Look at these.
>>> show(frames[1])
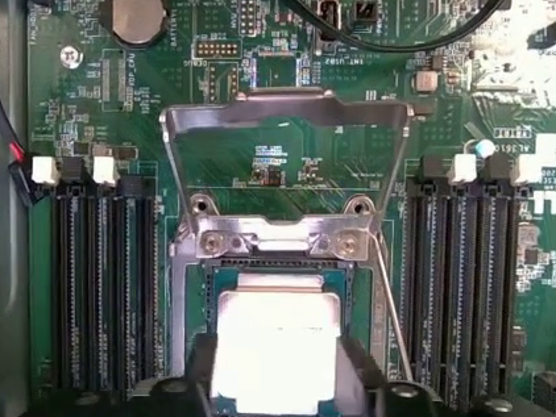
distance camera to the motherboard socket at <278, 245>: 0.178 meters.
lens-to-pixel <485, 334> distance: 0.185 meters.
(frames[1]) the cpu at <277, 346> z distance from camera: 0.179 meters.
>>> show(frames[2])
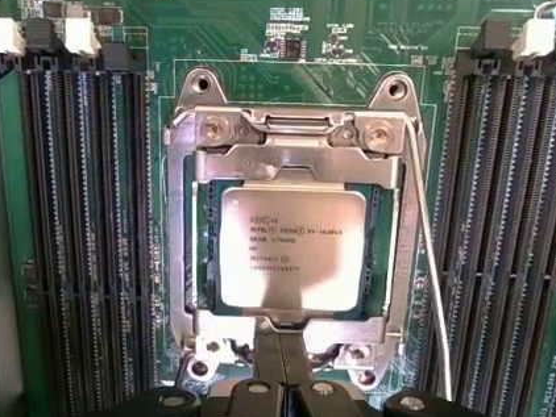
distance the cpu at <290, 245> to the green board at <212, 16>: 0.069 meters.
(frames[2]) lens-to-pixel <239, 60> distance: 0.148 meters.
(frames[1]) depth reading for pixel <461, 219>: 0.182 meters.
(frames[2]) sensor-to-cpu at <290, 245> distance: 0.155 meters.
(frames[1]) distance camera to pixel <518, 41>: 0.182 meters.
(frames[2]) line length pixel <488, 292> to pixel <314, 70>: 0.086 meters.
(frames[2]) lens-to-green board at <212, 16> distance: 0.144 meters.
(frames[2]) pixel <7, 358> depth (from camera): 0.171 meters.
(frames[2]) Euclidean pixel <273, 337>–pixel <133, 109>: 0.077 meters.
